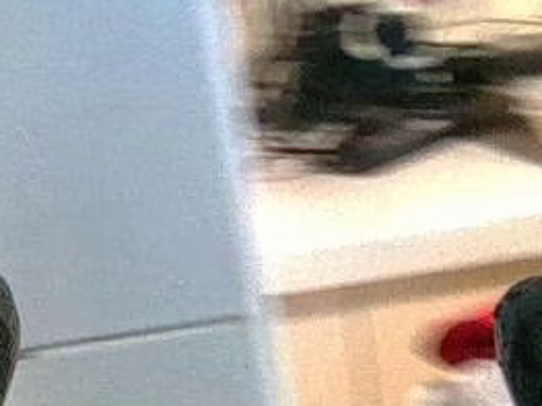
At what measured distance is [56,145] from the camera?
1.100 feet

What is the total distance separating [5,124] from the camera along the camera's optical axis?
0.33 meters

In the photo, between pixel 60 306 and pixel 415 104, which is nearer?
pixel 60 306

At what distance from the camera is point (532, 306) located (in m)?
0.10

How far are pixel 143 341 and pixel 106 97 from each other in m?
0.11

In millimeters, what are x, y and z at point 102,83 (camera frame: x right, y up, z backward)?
(-68, 48, -331)

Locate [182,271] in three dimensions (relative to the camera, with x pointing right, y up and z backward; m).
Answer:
(-0.039, -0.030, -0.361)

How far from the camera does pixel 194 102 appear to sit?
33.9cm

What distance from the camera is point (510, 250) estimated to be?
63.1 cm

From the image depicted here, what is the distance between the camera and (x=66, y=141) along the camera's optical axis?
0.34m

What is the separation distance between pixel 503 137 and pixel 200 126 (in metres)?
0.50

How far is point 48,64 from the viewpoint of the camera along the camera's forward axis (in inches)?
12.80

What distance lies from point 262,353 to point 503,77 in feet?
1.90

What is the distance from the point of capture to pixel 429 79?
34.44 inches

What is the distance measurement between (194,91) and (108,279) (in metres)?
0.09

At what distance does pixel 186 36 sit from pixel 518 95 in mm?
580

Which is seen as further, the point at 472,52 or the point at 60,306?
the point at 472,52

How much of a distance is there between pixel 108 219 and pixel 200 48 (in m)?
0.08

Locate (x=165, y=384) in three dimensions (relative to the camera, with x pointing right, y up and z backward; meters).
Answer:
(-0.048, -0.083, -0.377)

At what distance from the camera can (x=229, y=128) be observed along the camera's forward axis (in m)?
0.35
